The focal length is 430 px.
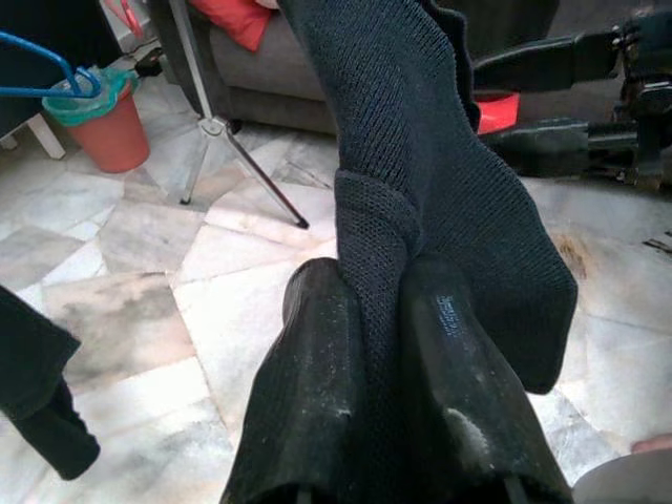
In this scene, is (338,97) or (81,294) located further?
(81,294)

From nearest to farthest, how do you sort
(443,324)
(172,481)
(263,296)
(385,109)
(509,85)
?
(443,324) → (385,109) → (509,85) → (172,481) → (263,296)

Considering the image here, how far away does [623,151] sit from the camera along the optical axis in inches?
7.32

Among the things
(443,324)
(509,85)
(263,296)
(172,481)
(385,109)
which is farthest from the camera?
(263,296)

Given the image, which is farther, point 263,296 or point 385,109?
point 263,296

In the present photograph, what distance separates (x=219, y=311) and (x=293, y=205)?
1.311 ft

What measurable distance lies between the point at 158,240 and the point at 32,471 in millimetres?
611

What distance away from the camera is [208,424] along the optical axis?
881 mm

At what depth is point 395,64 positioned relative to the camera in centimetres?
8.7

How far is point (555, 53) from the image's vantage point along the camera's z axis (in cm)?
23.1

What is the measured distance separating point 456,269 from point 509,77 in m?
0.207

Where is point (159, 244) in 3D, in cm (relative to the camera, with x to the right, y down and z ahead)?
(-52.0, -1.6, 121.4)

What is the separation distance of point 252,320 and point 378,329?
0.999m

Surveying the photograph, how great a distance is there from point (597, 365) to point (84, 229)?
1422 millimetres

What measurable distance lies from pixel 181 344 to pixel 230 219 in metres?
0.408

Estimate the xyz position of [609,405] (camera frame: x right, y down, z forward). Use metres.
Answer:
(0.569, 0.331, 0.891)

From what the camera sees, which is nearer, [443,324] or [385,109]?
[443,324]

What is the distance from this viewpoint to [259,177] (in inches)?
44.15

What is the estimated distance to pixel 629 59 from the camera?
195 millimetres

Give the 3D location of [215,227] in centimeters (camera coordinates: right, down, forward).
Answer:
(-36.5, -6.5, 124.3)

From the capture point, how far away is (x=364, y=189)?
0.082 metres

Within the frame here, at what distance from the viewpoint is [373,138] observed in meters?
0.085

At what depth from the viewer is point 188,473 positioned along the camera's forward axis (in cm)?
82.4
